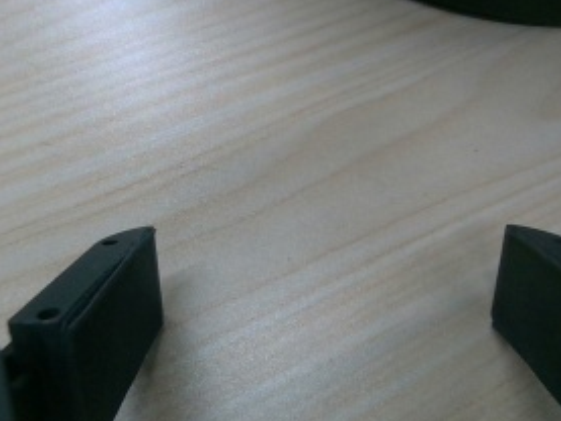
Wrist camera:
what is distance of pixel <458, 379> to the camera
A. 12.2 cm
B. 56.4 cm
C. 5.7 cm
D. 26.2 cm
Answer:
A
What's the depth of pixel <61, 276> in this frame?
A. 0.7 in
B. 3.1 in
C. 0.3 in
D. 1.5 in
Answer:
B
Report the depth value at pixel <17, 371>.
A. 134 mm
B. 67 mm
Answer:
B
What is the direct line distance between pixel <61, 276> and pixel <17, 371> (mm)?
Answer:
17 mm
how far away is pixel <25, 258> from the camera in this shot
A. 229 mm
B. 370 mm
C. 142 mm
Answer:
C
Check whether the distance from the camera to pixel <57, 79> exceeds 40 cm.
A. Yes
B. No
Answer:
B
